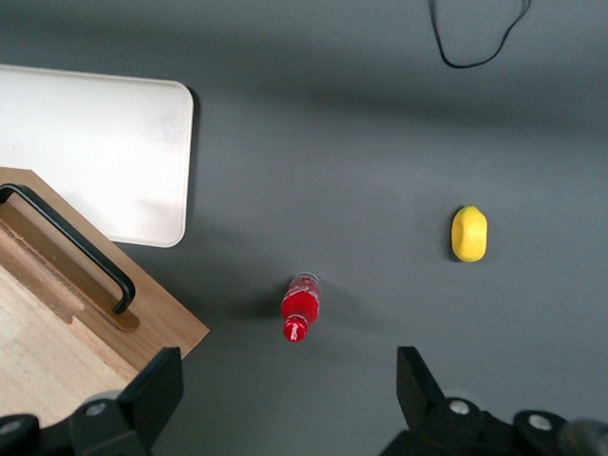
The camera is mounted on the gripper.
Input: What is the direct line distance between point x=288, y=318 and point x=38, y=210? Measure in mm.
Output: Approx. 284 mm
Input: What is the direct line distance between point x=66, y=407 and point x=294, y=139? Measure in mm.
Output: Approx. 473 mm
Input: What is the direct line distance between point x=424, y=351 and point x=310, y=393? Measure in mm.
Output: Approx. 211 mm
